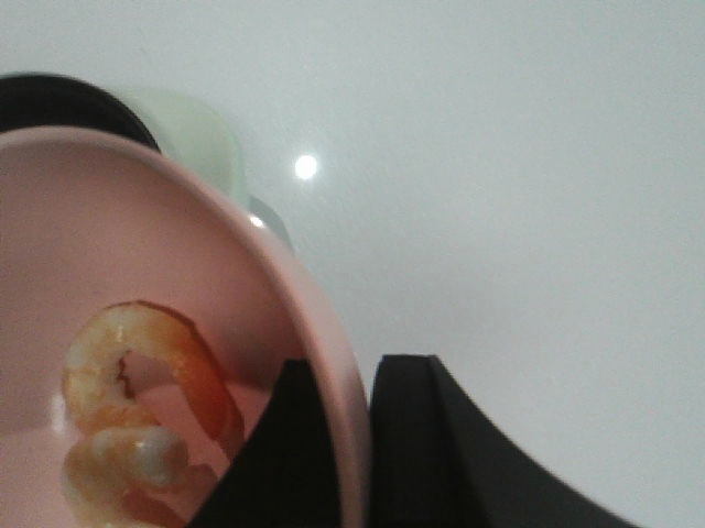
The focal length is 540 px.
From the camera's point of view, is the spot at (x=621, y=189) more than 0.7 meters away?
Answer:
no
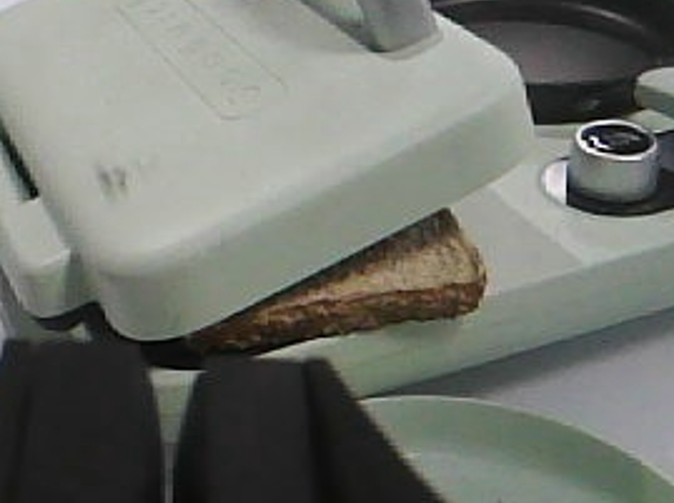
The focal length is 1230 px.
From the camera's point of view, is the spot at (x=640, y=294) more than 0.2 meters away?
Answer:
yes
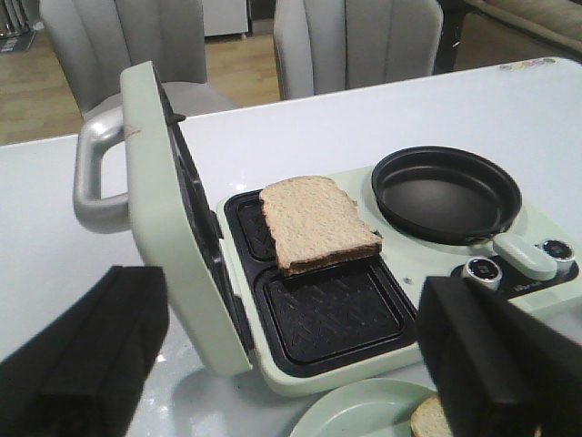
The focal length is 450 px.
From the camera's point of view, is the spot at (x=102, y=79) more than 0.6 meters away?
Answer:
yes
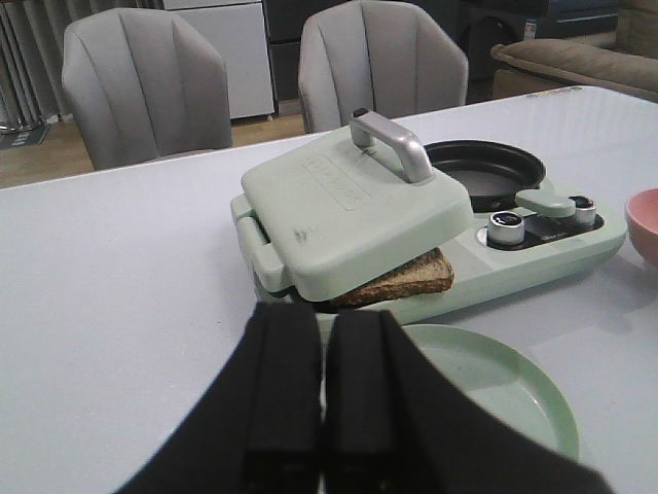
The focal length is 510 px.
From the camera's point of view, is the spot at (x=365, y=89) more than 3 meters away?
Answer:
no
